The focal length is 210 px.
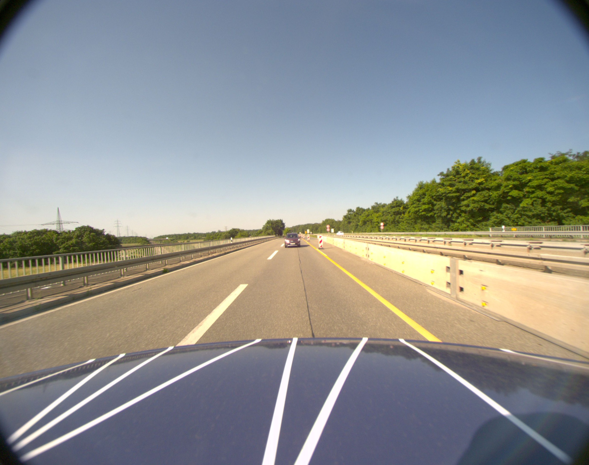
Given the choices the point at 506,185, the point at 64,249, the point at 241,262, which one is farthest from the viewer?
the point at 64,249

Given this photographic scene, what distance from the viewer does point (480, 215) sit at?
2688 cm

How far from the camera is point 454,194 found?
90.6ft

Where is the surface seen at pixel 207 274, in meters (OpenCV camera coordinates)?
(-3.75, 1.70, 8.81)

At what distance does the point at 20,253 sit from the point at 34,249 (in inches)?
121

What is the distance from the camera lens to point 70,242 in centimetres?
7803

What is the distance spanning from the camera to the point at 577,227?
1618cm

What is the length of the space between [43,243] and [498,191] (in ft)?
412

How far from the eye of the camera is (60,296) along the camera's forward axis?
5838mm

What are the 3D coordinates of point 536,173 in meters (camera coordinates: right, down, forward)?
(25.10, -6.38, 21.52)

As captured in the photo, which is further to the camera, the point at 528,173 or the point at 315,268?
the point at 528,173

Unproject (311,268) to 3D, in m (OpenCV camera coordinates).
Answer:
(0.73, 1.53, 9.27)

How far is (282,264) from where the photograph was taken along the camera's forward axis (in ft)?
35.2

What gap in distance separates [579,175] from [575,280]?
2284 cm

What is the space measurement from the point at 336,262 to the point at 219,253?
35.6ft

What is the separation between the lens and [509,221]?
78.0 feet

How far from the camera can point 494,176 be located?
2679 centimetres

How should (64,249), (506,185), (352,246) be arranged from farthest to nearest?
(64,249), (506,185), (352,246)

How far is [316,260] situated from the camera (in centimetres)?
1190

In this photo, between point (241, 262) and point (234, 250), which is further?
point (234, 250)

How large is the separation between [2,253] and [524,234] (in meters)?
134

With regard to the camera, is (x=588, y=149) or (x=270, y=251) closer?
(x=270, y=251)

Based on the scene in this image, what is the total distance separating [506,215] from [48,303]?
36214mm
